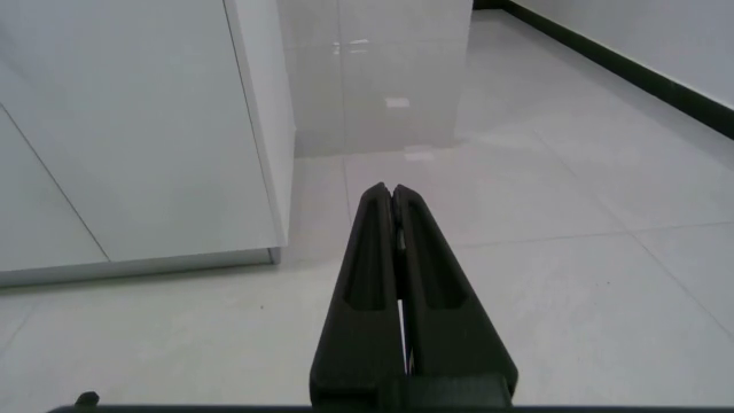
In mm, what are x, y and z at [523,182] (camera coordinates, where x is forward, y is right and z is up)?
(1174, 488, 83)

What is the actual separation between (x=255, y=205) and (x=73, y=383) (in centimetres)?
50.3

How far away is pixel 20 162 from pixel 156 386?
485mm

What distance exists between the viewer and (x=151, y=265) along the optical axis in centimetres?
92.8

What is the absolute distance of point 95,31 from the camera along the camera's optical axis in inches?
21.49

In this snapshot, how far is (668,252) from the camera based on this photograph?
930mm

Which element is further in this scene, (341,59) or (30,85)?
(341,59)

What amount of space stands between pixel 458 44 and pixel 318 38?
0.438m

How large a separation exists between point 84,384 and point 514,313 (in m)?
0.886

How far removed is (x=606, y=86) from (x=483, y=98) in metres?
0.565

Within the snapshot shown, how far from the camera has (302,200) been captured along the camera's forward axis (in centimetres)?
111.4

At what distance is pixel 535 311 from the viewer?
818 mm

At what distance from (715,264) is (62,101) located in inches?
54.87

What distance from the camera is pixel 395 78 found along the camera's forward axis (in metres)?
1.226

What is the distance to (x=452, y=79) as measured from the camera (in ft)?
4.111

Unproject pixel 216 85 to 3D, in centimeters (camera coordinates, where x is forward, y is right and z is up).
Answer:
(60.8, -24.7, 20.3)

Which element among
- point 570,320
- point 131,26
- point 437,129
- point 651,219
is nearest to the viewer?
point 131,26

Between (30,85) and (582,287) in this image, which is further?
(582,287)

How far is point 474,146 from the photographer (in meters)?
1.323

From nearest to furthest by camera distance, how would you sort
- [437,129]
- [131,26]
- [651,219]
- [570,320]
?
[131,26]
[570,320]
[651,219]
[437,129]

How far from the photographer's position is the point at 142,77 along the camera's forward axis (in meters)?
0.591

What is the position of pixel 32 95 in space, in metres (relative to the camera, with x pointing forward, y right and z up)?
(0.594, -0.538, 0.184)
